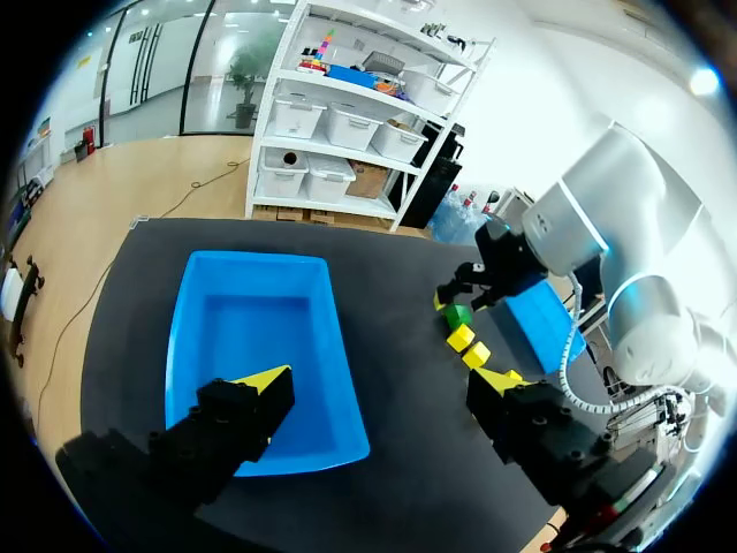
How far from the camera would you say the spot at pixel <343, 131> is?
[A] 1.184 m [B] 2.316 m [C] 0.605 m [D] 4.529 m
[A] 1.184 m
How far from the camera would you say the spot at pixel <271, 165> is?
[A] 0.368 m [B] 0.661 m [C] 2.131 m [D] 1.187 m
[D] 1.187 m
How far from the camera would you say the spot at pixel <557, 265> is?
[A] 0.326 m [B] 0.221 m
[B] 0.221 m
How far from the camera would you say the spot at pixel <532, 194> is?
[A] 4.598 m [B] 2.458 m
[B] 2.458 m
